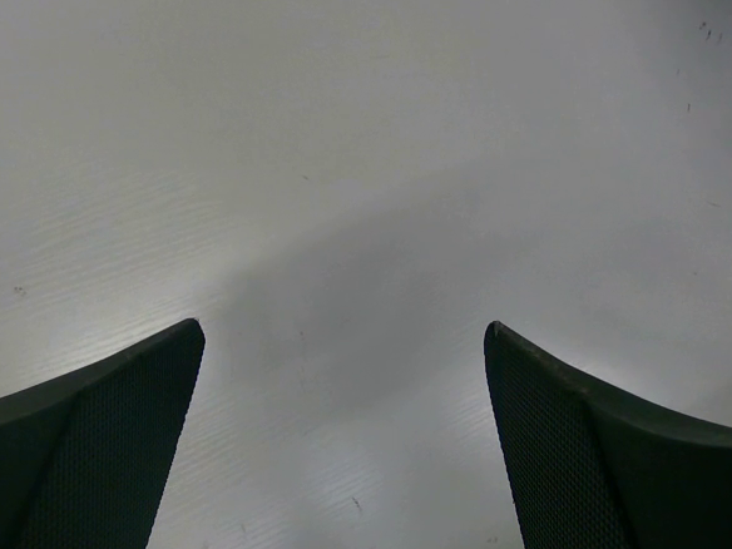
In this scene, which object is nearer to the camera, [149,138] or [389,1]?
[149,138]

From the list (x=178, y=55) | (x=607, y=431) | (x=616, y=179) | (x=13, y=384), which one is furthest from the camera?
(x=616, y=179)

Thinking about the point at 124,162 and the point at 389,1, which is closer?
the point at 124,162

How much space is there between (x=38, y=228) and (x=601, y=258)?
449 mm

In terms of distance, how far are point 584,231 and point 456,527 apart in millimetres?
274

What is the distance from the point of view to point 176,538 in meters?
0.343

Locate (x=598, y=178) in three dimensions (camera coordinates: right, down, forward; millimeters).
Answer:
(210, -87, 444)

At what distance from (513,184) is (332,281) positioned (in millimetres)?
178

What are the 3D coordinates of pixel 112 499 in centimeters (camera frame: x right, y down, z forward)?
(-5.0, 4.4, 9.5)

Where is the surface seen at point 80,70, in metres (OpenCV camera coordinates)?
(-0.204, -0.146, 0.346)

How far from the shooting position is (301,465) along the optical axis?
367 millimetres

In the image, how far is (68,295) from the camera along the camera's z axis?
0.336 metres

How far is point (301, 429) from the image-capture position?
36.8cm

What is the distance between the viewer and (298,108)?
0.382 m

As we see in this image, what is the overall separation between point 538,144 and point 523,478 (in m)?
0.375

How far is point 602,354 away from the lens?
0.435 m

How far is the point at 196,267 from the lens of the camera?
35.7 cm

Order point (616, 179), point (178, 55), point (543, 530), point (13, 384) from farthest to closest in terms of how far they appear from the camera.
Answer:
point (616, 179), point (178, 55), point (13, 384), point (543, 530)

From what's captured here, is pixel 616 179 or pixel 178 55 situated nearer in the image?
pixel 178 55

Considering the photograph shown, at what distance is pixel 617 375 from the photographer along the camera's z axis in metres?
0.438

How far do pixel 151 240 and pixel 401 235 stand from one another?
189mm

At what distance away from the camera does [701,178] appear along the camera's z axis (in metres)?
0.473

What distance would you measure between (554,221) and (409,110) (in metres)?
0.158
